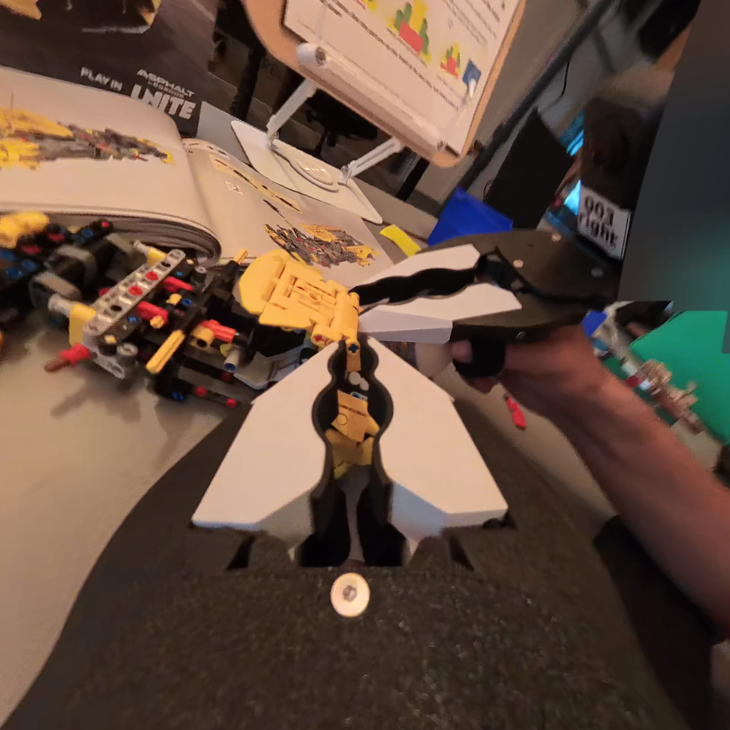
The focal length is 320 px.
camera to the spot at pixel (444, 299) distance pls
The camera is 0.186 m from the spot at pixel (444, 299).
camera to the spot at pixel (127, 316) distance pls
The camera is 0.148 m from the spot at pixel (127, 316).
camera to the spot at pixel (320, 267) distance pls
The camera is 0.335 m from the spot at pixel (320, 267).
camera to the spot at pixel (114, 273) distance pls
The camera is 0.173 m from the spot at pixel (114, 273).
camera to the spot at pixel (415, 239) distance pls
The camera is 0.600 m from the spot at pixel (415, 239).
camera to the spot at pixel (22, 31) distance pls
The camera is 0.248 m from the spot at pixel (22, 31).
